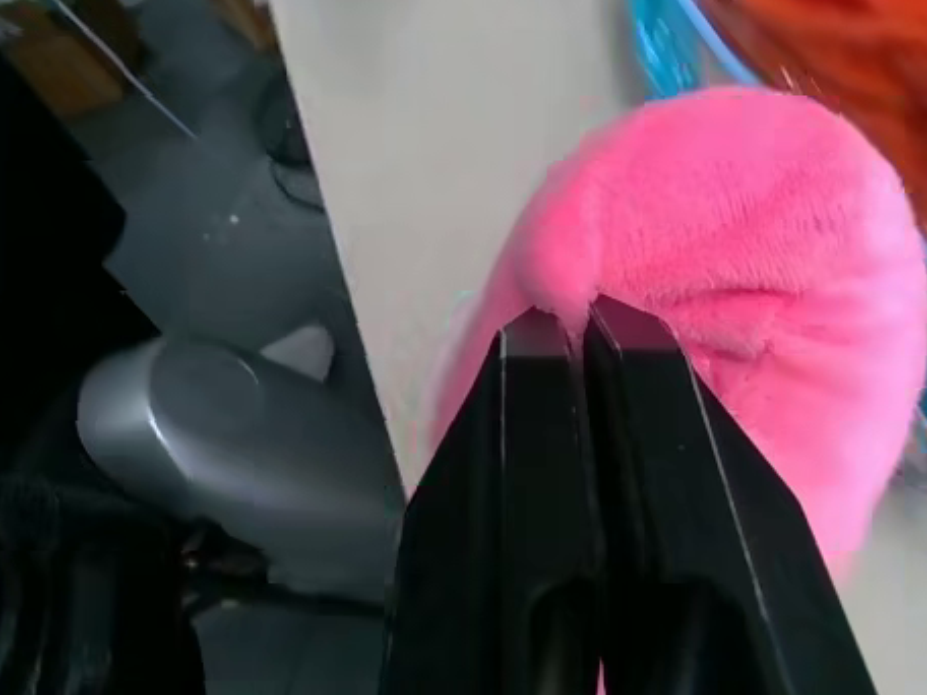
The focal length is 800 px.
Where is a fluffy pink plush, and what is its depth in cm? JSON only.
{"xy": [759, 259], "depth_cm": 10.0}
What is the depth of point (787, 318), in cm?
10.1
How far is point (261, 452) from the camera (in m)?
0.40
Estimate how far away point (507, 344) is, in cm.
8.2
